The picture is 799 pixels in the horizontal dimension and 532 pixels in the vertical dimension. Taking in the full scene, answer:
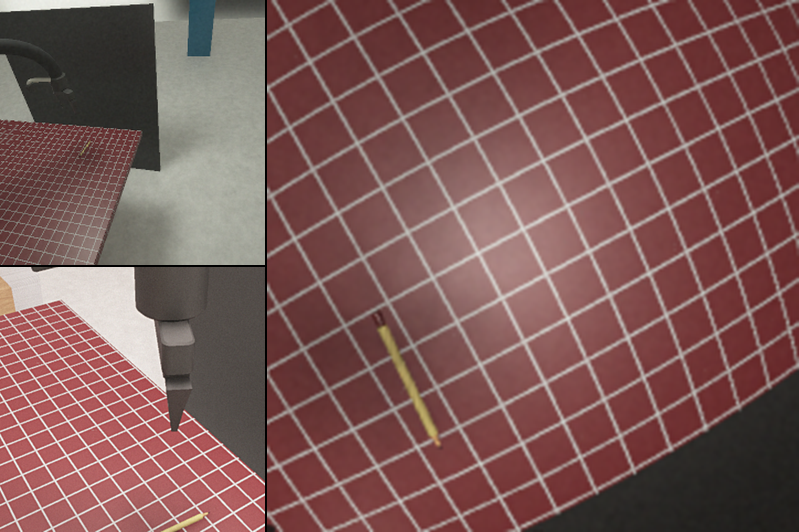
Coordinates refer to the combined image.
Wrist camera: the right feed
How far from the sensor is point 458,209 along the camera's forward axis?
34.3 centimetres

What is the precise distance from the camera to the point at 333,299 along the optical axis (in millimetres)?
330

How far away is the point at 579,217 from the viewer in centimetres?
36.0

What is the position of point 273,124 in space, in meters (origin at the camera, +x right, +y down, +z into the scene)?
(-0.176, -0.105, 0.311)

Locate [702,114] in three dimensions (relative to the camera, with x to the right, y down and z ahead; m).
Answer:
(0.136, -0.119, 0.373)

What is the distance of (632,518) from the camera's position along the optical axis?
805mm

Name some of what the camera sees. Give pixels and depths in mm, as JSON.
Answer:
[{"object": "pen", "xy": [406, 375], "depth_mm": 339}]

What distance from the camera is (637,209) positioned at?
0.37 m

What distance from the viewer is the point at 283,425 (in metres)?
0.33

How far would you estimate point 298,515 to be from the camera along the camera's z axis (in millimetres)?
338

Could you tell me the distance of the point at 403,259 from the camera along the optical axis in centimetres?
33.8
